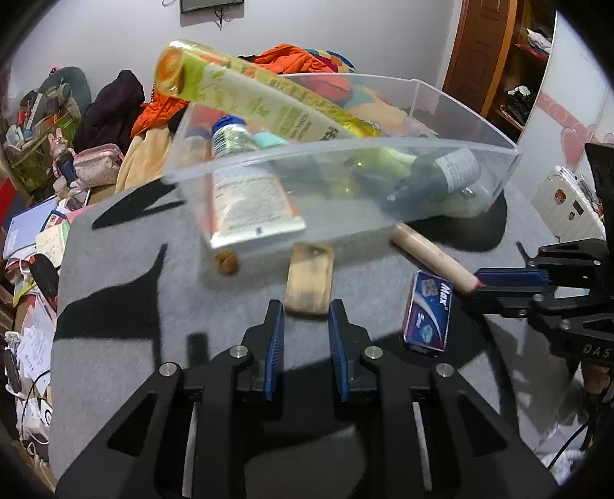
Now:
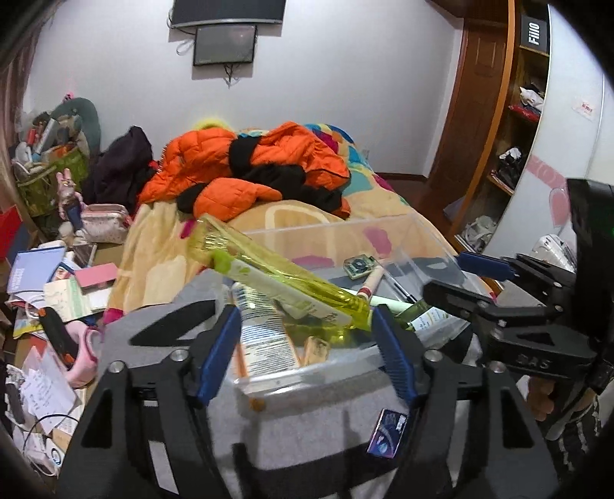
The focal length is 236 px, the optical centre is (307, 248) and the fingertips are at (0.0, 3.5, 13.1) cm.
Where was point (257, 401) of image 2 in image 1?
[227, 259]
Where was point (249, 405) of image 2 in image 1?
[216, 265]
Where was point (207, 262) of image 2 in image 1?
[175, 83]
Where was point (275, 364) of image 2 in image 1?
[256, 207]
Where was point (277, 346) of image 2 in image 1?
[260, 184]
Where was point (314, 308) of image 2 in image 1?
[308, 119]
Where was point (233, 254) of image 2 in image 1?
[207, 61]
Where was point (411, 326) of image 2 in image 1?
[437, 166]
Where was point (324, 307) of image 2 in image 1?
[320, 119]
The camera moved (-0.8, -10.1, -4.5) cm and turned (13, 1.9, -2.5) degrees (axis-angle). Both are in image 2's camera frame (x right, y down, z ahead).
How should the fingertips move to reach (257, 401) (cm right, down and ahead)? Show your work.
Same point in image 1: (227, 259)
Lens distortion: too large to triangulate
Estimated depth: about 16.9 cm
Right of the camera: about -4.3 cm
Down from the camera: about 13.2 cm
Offset = (right, down, depth) - fingertips = (-4.3, 13.2, 16.9) - (0.0, 3.5, 13.1) = (-4.3, 9.7, 3.8) cm
If I closed now, would that point be between the fingertips? no
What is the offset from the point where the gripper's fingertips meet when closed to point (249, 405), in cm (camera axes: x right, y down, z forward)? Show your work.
Same point in image 1: (216, 265)
Lens distortion: too large to triangulate
Estimated depth: about 17.2 cm
Right of the camera: about -5.1 cm
Down from the camera: about 14.0 cm
Offset = (right, down, depth) - fingertips = (-5.1, 14.0, 17.2) - (0.0, 3.5, 13.1) = (-5.1, 10.5, 4.1) cm
If I closed now, would that point be between the fingertips? no
